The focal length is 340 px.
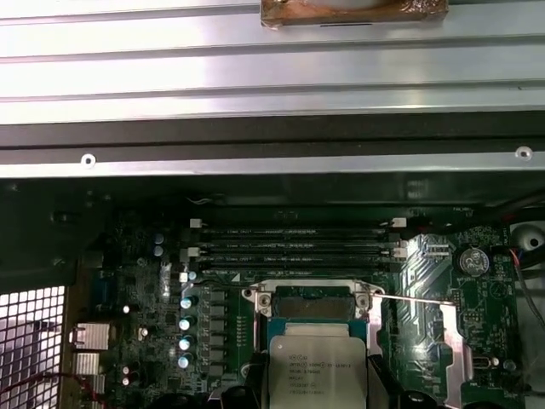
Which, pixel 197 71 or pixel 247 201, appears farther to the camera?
pixel 197 71

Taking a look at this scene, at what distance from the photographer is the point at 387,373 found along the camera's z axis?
0.390 ft

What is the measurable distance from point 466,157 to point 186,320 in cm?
20.7

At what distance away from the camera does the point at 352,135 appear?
0.343ft

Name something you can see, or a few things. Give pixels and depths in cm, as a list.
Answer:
- thin locking lever [417,300]: 23.9 cm
- cpu [317,370]: 13.3 cm

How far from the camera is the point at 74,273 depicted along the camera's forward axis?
0.742 feet

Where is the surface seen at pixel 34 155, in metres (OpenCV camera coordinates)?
(-0.079, -0.018, 0.111)

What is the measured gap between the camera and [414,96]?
283 mm

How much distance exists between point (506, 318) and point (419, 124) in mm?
205

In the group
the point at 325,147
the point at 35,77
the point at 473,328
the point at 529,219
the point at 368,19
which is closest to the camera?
the point at 325,147

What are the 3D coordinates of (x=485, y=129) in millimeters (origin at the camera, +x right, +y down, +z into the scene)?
(65, -24, 101)

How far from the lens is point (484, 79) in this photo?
0.919ft

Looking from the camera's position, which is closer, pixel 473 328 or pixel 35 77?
pixel 473 328

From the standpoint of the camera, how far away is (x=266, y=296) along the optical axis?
240mm

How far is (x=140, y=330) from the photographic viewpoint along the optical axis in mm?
244

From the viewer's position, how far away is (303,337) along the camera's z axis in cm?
13.7

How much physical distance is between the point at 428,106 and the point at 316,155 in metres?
0.22

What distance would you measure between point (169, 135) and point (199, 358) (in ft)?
0.62
